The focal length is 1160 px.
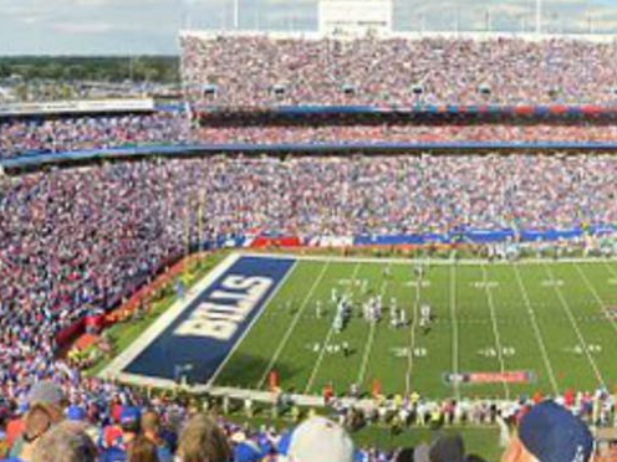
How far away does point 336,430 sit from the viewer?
3518 millimetres

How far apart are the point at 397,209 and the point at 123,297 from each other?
61.8 feet

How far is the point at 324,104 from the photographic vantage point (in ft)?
208

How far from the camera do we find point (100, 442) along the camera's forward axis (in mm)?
10471

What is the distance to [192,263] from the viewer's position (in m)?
46.6

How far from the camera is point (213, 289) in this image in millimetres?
41444

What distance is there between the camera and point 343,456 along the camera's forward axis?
346 cm

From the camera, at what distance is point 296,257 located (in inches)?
1904

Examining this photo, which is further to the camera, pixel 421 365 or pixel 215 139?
pixel 215 139

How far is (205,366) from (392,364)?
16.9 feet

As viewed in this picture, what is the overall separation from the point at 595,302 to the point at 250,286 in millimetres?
12196

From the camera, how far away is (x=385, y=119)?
2528 inches

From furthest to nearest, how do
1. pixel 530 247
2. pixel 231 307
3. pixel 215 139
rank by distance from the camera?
1. pixel 215 139
2. pixel 530 247
3. pixel 231 307

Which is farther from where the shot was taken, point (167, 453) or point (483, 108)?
point (483, 108)

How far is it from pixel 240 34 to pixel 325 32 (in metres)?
6.05

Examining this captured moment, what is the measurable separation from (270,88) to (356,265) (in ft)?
65.1

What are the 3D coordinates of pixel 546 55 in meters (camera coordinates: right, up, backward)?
(14.23, 10.52, -69.36)

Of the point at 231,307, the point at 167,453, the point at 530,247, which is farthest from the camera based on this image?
the point at 530,247

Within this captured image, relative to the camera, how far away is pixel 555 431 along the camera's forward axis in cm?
348

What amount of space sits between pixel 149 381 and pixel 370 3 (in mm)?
53095

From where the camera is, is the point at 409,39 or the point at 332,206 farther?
the point at 409,39

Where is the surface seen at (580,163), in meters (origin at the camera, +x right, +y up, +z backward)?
(14.43, 3.60, -61.64)

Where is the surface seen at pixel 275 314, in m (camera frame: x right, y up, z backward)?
(-1.08, -2.74, -37.84)
